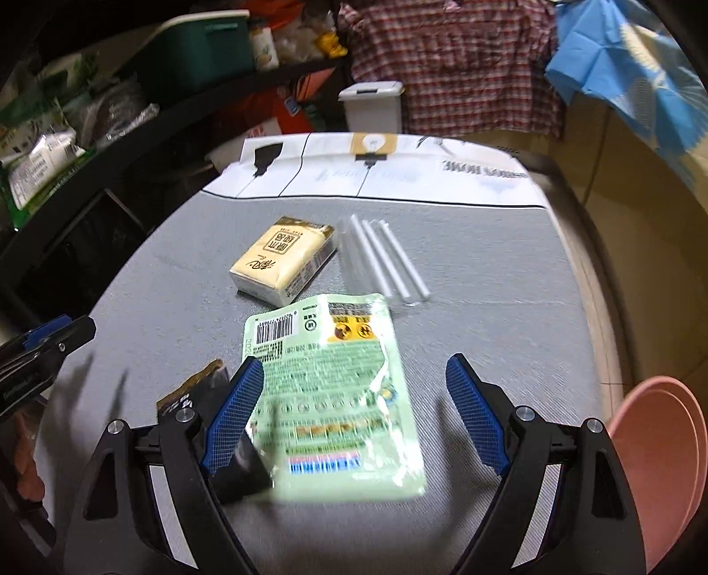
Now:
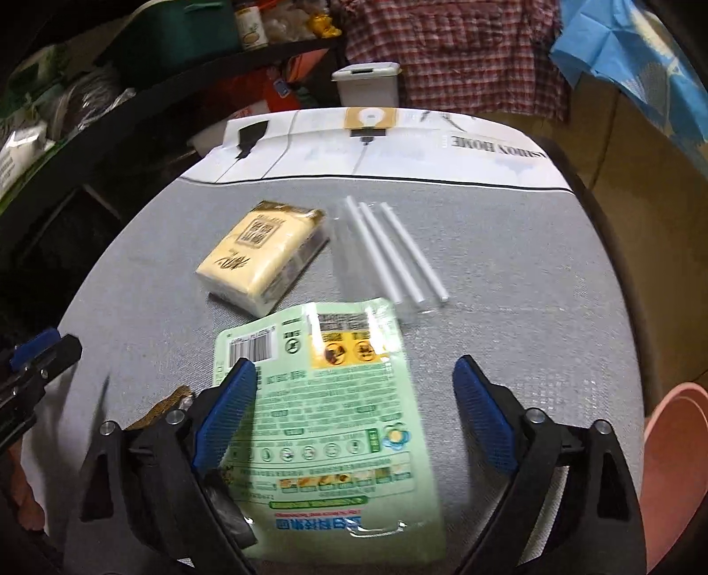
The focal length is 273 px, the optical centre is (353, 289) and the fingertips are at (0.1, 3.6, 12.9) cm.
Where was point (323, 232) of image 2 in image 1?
[333, 243]
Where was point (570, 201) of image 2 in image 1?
[542, 217]
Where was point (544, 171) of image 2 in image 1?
[523, 191]
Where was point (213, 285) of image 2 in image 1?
[244, 282]
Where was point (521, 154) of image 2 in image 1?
[505, 175]
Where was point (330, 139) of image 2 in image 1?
[337, 163]
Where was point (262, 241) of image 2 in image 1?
[285, 249]
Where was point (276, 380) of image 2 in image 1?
[295, 350]
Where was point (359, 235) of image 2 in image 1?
[361, 246]
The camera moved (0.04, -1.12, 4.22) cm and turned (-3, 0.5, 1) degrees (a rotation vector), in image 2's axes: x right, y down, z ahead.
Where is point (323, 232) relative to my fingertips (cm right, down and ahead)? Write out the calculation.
In image 1: (333, 243)
Lens distortion: small
With the camera's turn undone = (333, 243) rotated by (3, -0.5, -1) degrees = (329, 229)
Disparity in x = 329 - 323 = 6 px, too small to triangulate
Depth by eye ≈ 16.9 cm
Right of the camera = (x - centre x) × depth / focal length = (323 - 353) × 16.9 / 273 = -1.9 cm
Down from the camera = (y - centre y) × depth / focal length = (232 - 289) × 16.9 / 273 = -3.5 cm
Offset = (right, down, depth) - fingertips = (-1.9, -3.5, 16.9) - (0.1, 3.6, 12.9) = (-2.0, -7.1, 4.0) cm
Between the fingers? no
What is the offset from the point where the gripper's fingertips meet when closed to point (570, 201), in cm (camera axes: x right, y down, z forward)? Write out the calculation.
In image 1: (542, 217)
Lens distortion: too large to triangulate
Depth by eye ≈ 16.2 cm
Right of the camera ≈ 17.8 cm
Down from the camera ≈ -7.2 cm
Offset = (right, down, depth) - fingertips = (17.8, -7.2, 16.2) - (0.1, 3.6, 12.9) = (17.7, -10.8, 3.3) cm
Between the fingers? no
